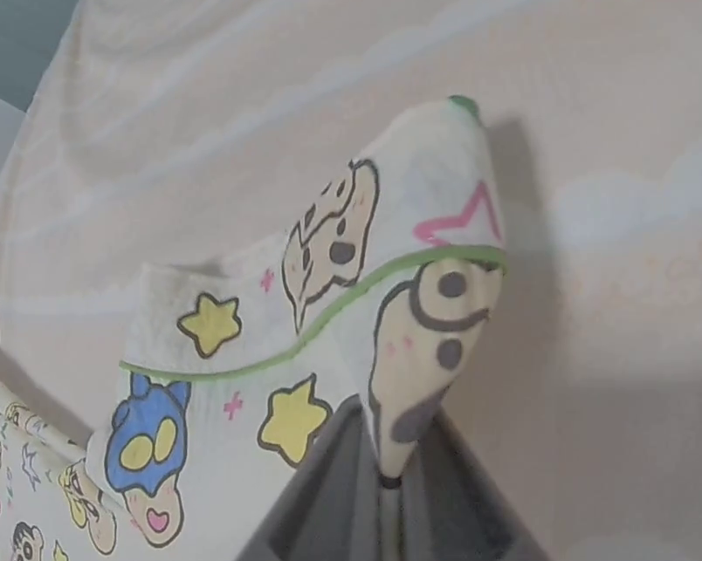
Q: How far is the surface at column 643, row 140 located from the surface at column 189, row 494? (Unit: inches)
A: ~6.3 in
Q: Give me the range from the camera to the surface at column 261, row 228. (Unit: inches)
A: ~6.5 in
Q: Which is closer to where the photo was taken from, the surface at column 592, row 386 or the surface at column 199, row 67?
A: The surface at column 592, row 386
Q: Nearer to camera: the surface at column 313, row 36, or the surface at column 663, row 103?
A: The surface at column 663, row 103
